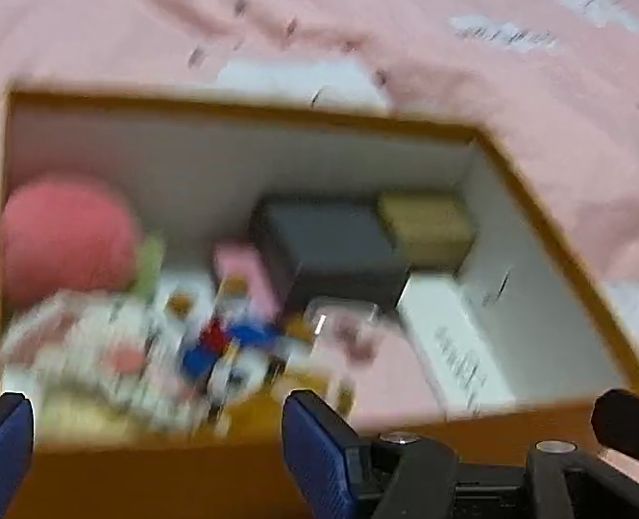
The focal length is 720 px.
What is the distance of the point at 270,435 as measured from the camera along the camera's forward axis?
0.753ft

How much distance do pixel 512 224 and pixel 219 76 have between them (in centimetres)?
26.1

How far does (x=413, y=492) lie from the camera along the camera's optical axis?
0.301 feet

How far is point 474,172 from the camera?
0.46 metres

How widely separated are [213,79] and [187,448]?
1.259ft

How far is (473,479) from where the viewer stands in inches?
3.97

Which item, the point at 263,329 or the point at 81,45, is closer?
the point at 263,329

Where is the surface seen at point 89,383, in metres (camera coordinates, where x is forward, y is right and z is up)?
(0.262, -0.087, -0.048)

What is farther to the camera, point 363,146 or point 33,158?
point 363,146

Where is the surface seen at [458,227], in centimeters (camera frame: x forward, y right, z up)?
(45.7, 9.1, 2.0)

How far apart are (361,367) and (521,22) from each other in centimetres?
75.5

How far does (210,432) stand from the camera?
28.7cm

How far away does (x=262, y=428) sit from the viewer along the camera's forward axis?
283 millimetres

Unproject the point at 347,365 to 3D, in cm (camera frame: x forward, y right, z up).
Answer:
(37.0, 1.5, -5.5)

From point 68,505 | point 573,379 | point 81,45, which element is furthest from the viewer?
point 81,45

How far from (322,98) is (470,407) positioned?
0.934 ft

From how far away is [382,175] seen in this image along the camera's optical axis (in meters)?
0.45

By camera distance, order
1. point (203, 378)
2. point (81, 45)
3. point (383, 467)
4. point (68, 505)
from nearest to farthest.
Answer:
point (383, 467), point (68, 505), point (203, 378), point (81, 45)

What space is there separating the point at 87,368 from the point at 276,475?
85mm

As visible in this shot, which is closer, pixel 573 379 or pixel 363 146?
pixel 573 379

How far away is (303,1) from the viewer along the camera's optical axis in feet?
2.46

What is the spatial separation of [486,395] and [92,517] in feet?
0.80

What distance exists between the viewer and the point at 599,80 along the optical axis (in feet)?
2.86
